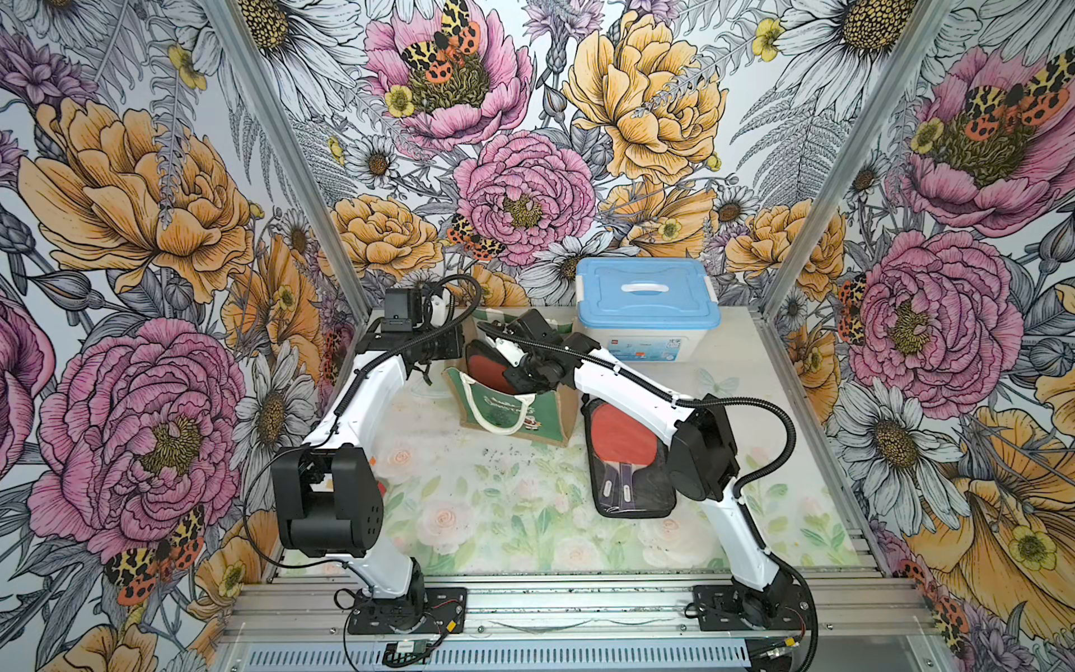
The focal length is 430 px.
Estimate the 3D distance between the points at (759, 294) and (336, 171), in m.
1.162
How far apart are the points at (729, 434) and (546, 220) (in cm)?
70.3
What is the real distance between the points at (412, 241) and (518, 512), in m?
0.721
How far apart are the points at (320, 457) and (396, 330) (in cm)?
25.8
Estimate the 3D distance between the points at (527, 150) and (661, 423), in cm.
67.7
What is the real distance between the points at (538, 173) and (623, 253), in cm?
31.6
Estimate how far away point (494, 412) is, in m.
0.965
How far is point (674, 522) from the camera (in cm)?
85.6
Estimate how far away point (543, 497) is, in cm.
89.0
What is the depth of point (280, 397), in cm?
89.4
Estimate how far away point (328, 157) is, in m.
0.935
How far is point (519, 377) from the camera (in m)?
0.821
